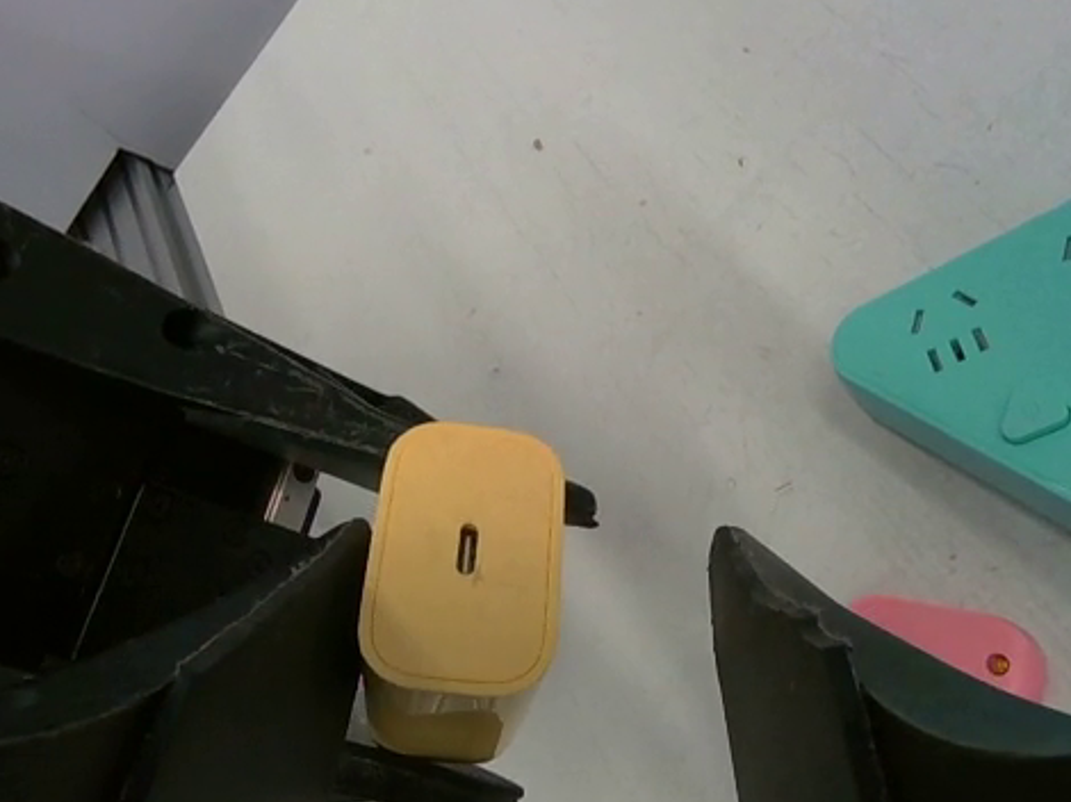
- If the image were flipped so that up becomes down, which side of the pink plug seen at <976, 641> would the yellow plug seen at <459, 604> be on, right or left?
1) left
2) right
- 1)
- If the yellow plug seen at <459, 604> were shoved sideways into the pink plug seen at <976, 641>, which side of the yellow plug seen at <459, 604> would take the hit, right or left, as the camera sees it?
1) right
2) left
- 1)
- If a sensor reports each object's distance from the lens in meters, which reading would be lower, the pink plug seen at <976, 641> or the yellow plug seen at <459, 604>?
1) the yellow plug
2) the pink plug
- 1)
